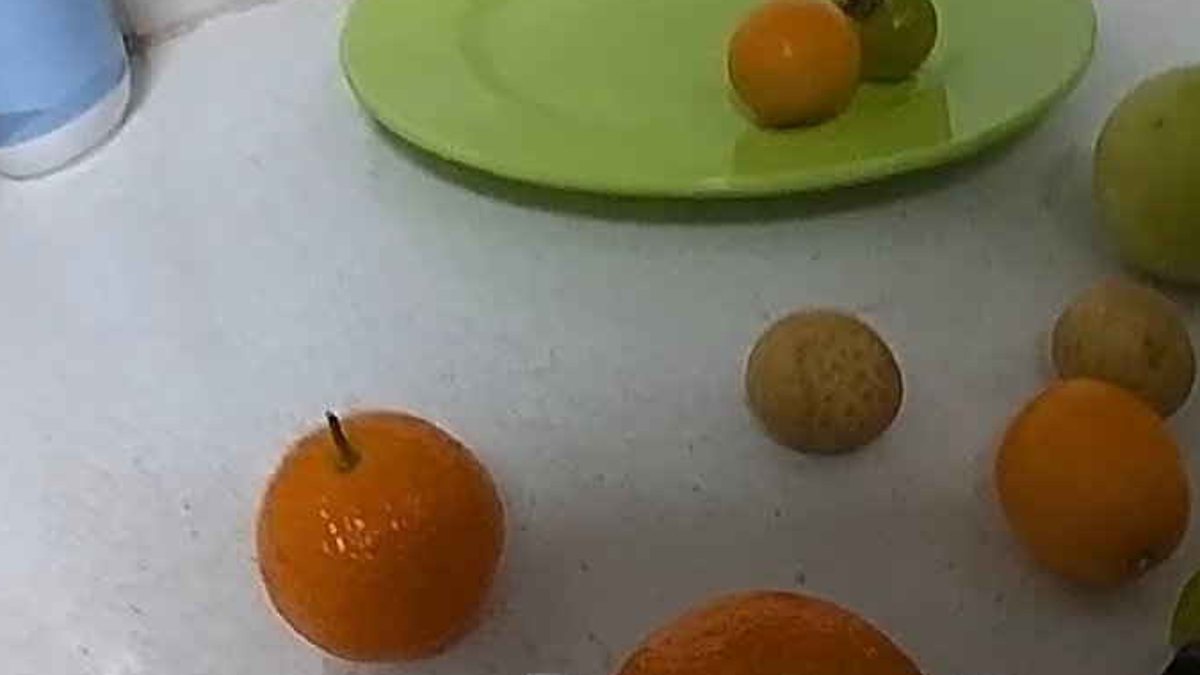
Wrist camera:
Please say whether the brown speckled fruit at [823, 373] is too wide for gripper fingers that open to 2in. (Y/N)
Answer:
N
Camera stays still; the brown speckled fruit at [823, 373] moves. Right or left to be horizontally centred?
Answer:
Left
